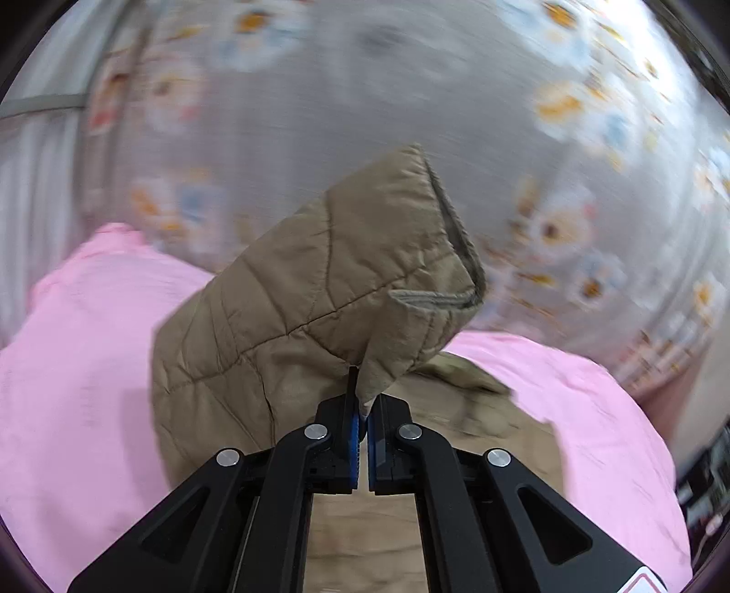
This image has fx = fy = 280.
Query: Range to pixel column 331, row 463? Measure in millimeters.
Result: about 72 millimeters
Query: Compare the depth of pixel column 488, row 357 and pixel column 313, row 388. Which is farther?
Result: pixel column 488, row 357
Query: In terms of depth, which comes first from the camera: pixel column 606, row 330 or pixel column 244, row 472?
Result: pixel column 244, row 472
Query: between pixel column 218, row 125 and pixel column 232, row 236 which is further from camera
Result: pixel column 232, row 236
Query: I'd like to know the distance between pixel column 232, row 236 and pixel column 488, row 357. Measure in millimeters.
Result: about 603 millimeters
